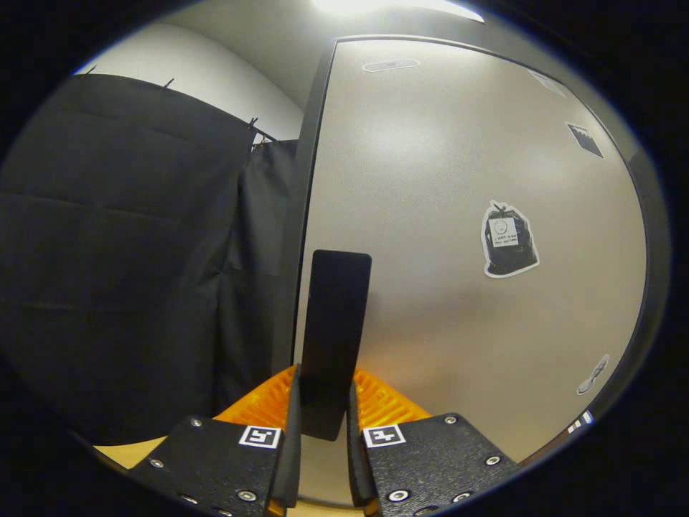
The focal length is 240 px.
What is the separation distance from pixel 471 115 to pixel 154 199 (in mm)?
719

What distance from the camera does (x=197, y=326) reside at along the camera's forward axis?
632 millimetres

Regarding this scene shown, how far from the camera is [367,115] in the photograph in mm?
159

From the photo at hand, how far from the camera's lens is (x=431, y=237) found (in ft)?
0.454

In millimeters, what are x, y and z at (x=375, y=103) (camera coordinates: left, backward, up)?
(-31, -157, 153)

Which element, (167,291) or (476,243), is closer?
(476,243)

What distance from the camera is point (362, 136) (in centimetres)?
15.9

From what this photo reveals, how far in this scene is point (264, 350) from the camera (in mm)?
759

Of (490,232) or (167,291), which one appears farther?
(167,291)

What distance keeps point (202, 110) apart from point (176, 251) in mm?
551

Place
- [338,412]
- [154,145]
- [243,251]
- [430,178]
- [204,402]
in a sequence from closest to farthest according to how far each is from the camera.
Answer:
[338,412], [430,178], [154,145], [204,402], [243,251]

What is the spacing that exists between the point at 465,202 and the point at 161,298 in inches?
29.82

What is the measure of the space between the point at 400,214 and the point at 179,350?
783 millimetres

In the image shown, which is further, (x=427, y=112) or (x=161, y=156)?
(x=161, y=156)

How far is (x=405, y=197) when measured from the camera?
5.77 inches

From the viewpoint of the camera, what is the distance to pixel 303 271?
0.162 meters

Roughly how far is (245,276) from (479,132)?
835 millimetres

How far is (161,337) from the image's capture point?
0.496 m

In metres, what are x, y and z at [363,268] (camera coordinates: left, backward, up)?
(-0.010, -0.115, -0.005)

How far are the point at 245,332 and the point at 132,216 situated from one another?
0.600 meters

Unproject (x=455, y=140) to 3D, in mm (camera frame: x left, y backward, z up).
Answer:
(-84, -135, 99)

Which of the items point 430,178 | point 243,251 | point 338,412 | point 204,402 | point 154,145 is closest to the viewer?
point 338,412

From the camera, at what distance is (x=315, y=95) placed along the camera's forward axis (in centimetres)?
17.8
